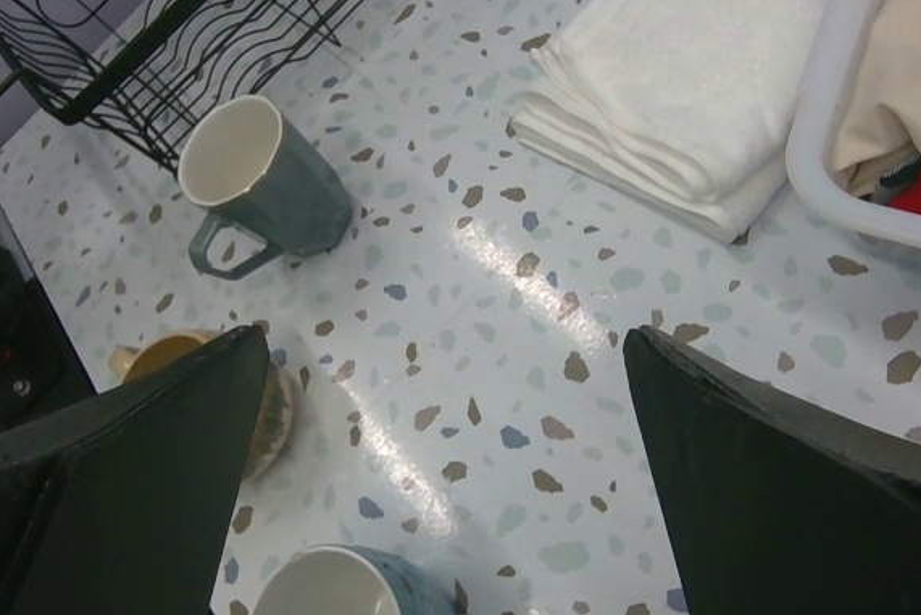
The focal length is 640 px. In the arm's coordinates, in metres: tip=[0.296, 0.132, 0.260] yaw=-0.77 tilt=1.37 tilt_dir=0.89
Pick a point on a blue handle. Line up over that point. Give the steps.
Blue handle: pixel (215, 223)
Spot straight below the gripper: (606, 485)
Error right in the image ~ -0.218 m
Error up in the image ~ 0.159 m
Image right, in the arm's axes = (cos(yaw), sin(yaw)) = (cos(-0.77), sin(-0.77)) = (0.718, -0.696)
Image up, in the arm's axes = (-sin(yaw), cos(yaw)) = (0.696, 0.718)
Move = error right * image right + error up * image up = -0.218 * (0.718, -0.696) + 0.159 * (0.696, 0.718) = (-0.046, 0.266) m
New position = tip + move = (0.296, 0.132) + (-0.046, 0.266) = (0.250, 0.398) m
Length of the move = sqrt((-0.046)**2 + 0.266**2) = 0.270 m
Lined up to begin with (within 0.02 m)? 0.270 >= 0.02, so no
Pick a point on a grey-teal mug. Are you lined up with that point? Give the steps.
Grey-teal mug: pixel (250, 142)
Spot straight below the gripper: (606, 485)
Error right in the image ~ -0.205 m
Error up in the image ~ 0.223 m
Image right, in the arm's axes = (cos(yaw), sin(yaw)) = (cos(-0.77), sin(-0.77)) = (0.718, -0.696)
Image up, in the arm's axes = (-sin(yaw), cos(yaw)) = (0.696, 0.718)
Move = error right * image right + error up * image up = -0.205 * (0.718, -0.696) + 0.223 * (0.696, 0.718) = (0.008, 0.303) m
New position = tip + move = (0.296, 0.132) + (0.008, 0.303) = (0.304, 0.435) m
Length of the move = sqrt(0.008**2 + 0.303**2) = 0.303 m
Lined up (within 0.02 m)? 0.303 >= 0.02, so no
